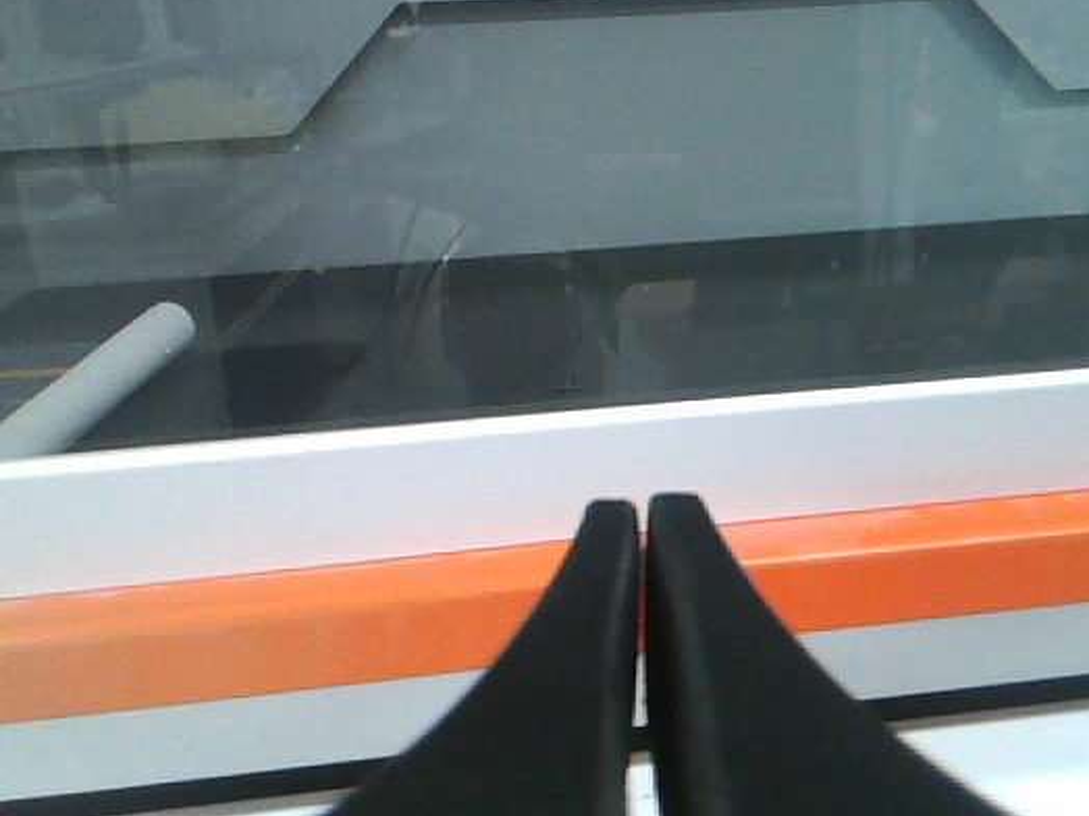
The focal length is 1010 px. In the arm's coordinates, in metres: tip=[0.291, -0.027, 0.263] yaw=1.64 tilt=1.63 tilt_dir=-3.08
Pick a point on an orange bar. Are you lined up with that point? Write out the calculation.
Orange bar: at (252, 634)
Going straight down, the gripper lands at: (658, 775)
Offset right in the image ≈ -0.101 m
Offset up in the image ≈ 0.114 m
Image right, in the arm's axes = (cos(yaw), sin(yaw)) = (cos(1.64), sin(1.64)) = (-0.069, 0.998)
Image up, in the arm's axes = (-sin(yaw), cos(yaw)) = (-0.998, -0.069)
Move = offset right * image right + offset up * image up = -0.101 * (-0.069, 0.998) + 0.114 * (-0.998, -0.069) = (-0.107, -0.109) m
Target = tip + move = (0.291, -0.027) + (-0.107, -0.109) = (0.184, -0.136) m
Length of the move = sqrt((-0.107)^2 + (-0.109)^2) = 0.153 m
Lined up (within 0.02 m)? 0.153 >= 0.02, so no
